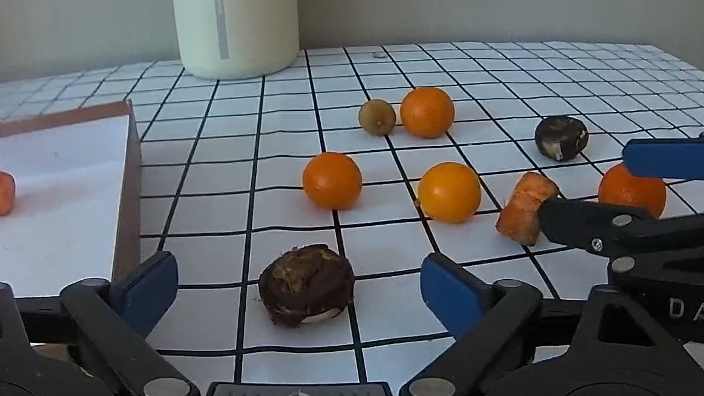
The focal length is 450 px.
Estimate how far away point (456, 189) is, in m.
0.224
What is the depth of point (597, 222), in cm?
13.0
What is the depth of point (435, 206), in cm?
22.8
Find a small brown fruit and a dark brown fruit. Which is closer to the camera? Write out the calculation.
Small brown fruit: pixel (379, 118), depth ≈ 32.3 cm
Dark brown fruit: pixel (308, 285), depth ≈ 17.6 cm
Compare the depths: 17.6 < 32.3
Answer: dark brown fruit
